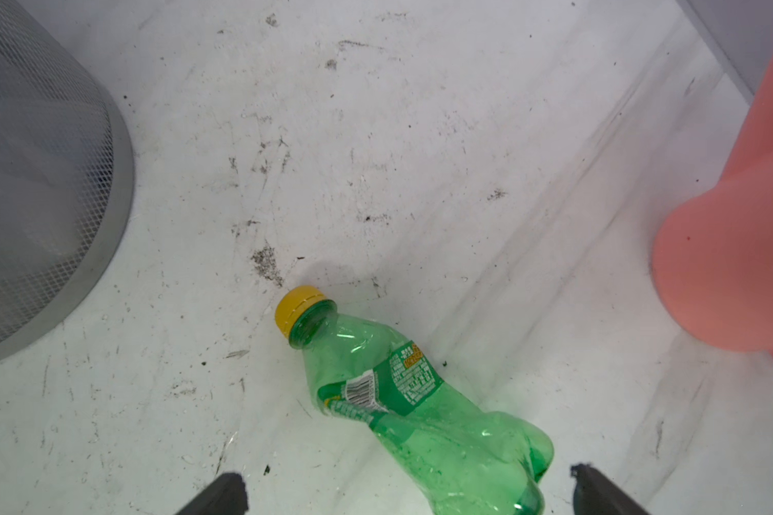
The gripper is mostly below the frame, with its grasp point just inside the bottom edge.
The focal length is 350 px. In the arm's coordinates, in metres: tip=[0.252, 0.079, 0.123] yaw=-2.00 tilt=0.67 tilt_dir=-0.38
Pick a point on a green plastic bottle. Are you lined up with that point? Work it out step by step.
Green plastic bottle: at (473, 456)
Going straight down, the gripper lands at: (405, 449)
Error right in the image: about 0.026 m
Error up in the image: about -0.002 m
Image right, in the arm's axes = (cos(yaw), sin(yaw)) = (cos(-2.00), sin(-2.00)) = (-0.416, -0.909)
Image up, in the arm's axes = (-sin(yaw), cos(yaw)) = (0.909, -0.416)
Move = error right * image right + error up * image up = 0.026 * (-0.416, -0.909) + (-0.002) * (0.909, -0.416) = (-0.013, -0.023) m
New position = tip + move = (0.252, 0.079) + (-0.013, -0.023) = (0.239, 0.056) m
Distance to move = sqrt((-0.013)^2 + (-0.023)^2) = 0.026 m
Lined up (within 0.02 m)? 0.026 >= 0.02, so no
